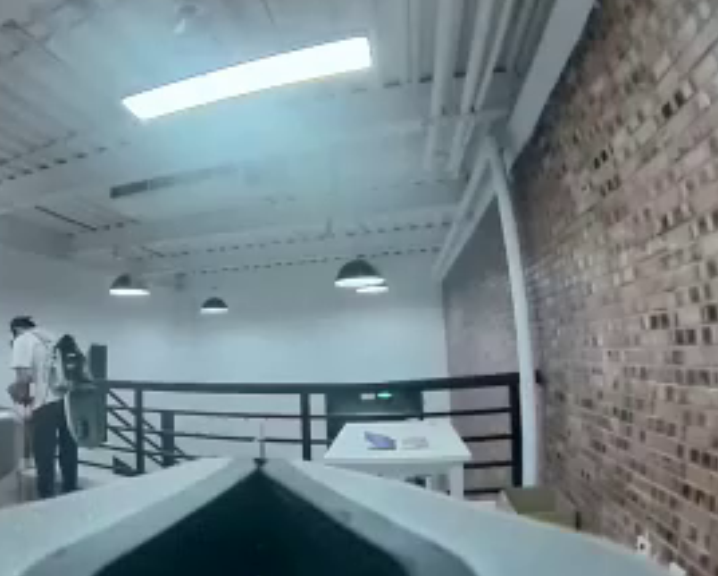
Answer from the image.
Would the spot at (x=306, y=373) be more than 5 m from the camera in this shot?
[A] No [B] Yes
[B] Yes
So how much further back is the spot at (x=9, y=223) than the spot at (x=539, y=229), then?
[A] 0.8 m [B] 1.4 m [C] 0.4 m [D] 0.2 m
[B] 1.4 m
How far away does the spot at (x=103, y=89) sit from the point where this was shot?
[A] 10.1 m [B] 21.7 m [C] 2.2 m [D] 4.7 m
[C] 2.2 m
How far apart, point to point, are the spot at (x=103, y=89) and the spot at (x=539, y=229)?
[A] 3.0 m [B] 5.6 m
[A] 3.0 m
